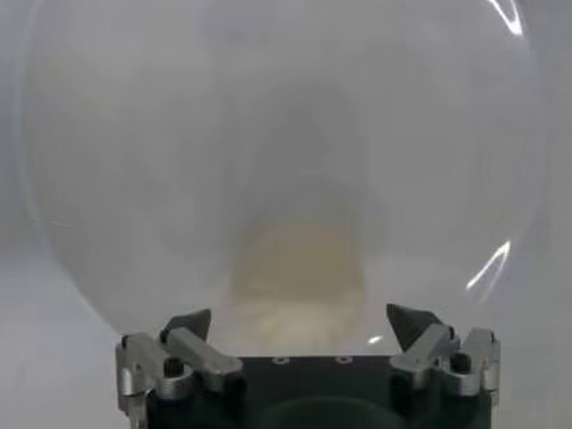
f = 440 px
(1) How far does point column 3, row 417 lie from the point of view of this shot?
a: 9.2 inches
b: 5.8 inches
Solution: a
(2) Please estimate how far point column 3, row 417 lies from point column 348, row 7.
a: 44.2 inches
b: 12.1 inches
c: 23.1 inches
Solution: b
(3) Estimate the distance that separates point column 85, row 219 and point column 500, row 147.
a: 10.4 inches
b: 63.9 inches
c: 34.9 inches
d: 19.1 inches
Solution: a
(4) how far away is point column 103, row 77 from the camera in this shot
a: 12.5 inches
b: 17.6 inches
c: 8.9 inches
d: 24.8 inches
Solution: c
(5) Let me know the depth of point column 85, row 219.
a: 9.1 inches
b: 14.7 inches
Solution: a
